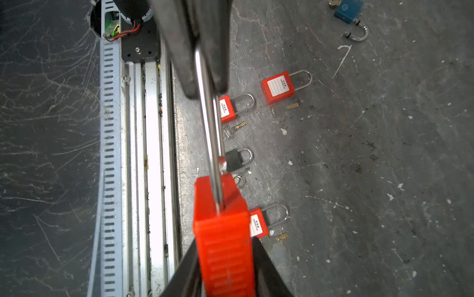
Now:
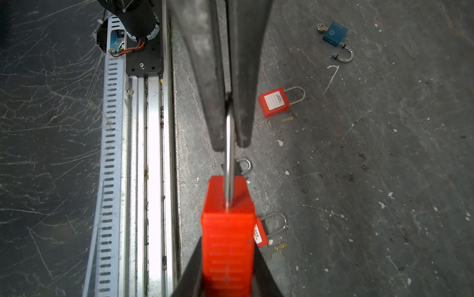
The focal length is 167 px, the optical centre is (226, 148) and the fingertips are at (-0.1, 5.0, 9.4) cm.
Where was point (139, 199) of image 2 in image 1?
[139, 189]
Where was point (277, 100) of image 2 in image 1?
[281, 85]
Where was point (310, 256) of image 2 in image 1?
[312, 247]
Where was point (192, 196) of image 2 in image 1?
[192, 186]
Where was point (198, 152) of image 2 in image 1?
[198, 141]
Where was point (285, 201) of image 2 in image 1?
[287, 192]
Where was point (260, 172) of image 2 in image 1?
[262, 162]
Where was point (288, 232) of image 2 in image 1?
[290, 223]
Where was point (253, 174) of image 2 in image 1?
[255, 164]
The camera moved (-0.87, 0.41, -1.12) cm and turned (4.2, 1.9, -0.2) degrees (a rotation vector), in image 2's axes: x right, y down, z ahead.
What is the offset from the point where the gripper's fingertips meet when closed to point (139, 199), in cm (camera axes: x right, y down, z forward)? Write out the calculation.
Same point in image 1: (139, 189)
Lens distortion: small
Corrected for the turn = (139, 189) rotated by (-4.2, -1.9, 0.2) degrees = (130, 203)
Disparity in x = 130 - 139 = -9 px, too small to triangulate
Depth by eye ≈ 29.3 cm
Right of the camera ≈ -15.3 cm
Down from the camera ≈ 8.3 cm
From the fingertips = (right, down, depth) - fingertips = (-15.3, 8.3, 29.3) - (-0.1, 5.0, 9.4) = (-15.2, 3.3, 19.9) cm
Between the fingers? no
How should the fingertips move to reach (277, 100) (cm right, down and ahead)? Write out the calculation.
Same point in image 1: (281, 85)
Lens distortion: small
Corrected for the turn = (281, 85) rotated by (-4.2, -1.9, 0.2) degrees = (274, 99)
Disparity in x = 274 - 277 = -3 px, too small to triangulate
Depth by eye ≈ 30.3 cm
Right of the camera ≈ 9.2 cm
Down from the camera ≈ -8.2 cm
From the fingertips = (right, down, depth) - fingertips = (9.2, -8.2, 30.3) - (-0.1, 5.0, 9.4) = (9.3, -13.2, 20.9) cm
Between the fingers? no
